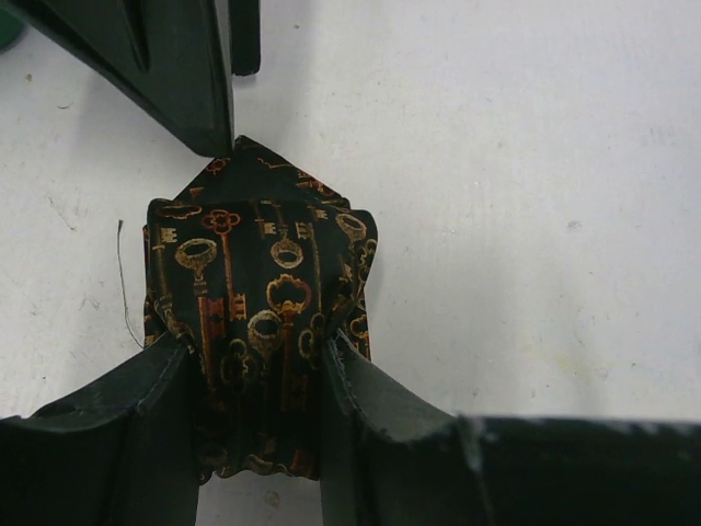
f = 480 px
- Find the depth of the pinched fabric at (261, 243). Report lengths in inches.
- 4.7 inches
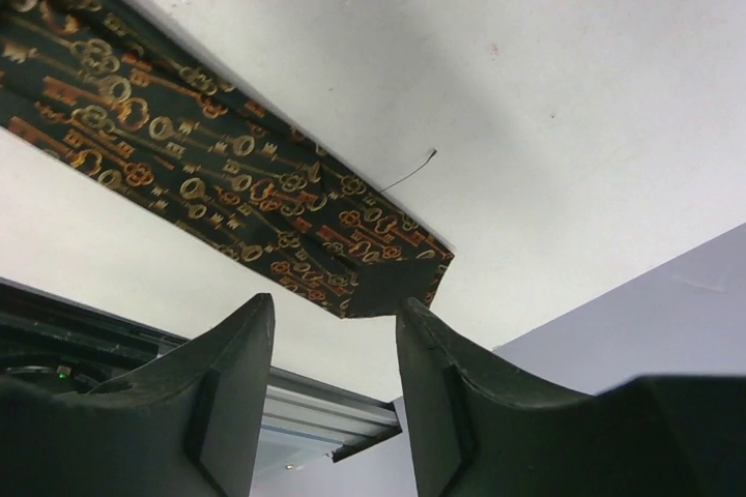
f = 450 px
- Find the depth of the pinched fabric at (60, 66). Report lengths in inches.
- 5.2 inches
